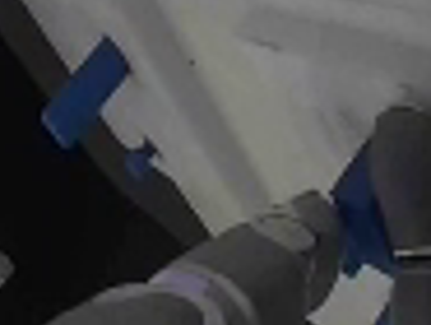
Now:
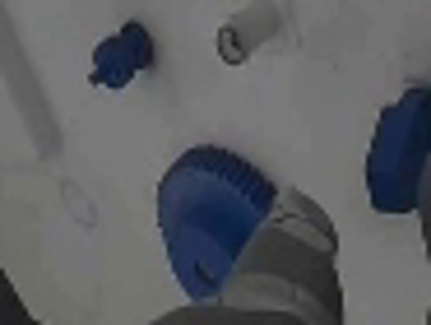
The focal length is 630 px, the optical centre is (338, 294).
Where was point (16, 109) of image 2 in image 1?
[231, 192]
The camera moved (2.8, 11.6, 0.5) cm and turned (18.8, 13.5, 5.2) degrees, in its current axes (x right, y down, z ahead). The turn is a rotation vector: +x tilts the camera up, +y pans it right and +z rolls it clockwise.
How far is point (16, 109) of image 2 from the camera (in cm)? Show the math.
Same point in image 1: (231, 192)
Lens distortion: too large to triangulate
Estimated depth ~ 23.4 cm
